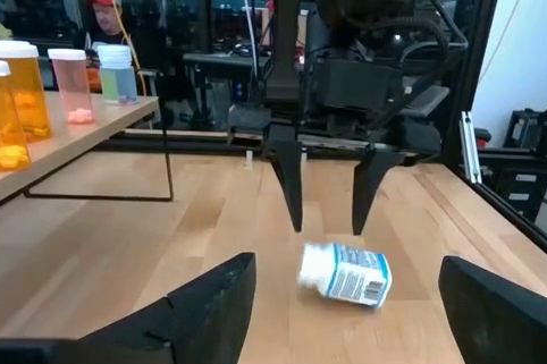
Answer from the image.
- the white bottle near (347, 271) forward offset from the gripper tips along the approach axis (cm): 18.8
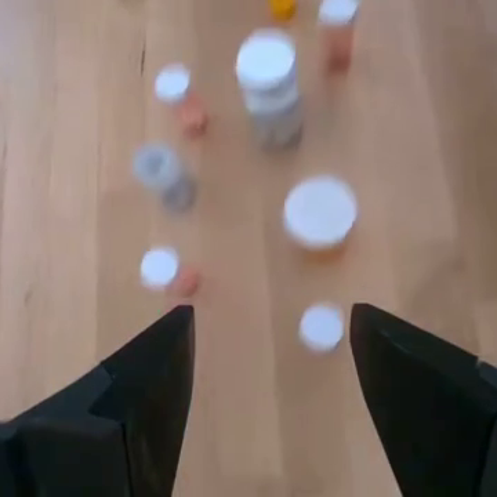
- the small bottle near (159, 170) forward offset from the gripper tips along the approach axis (cm): 22.0
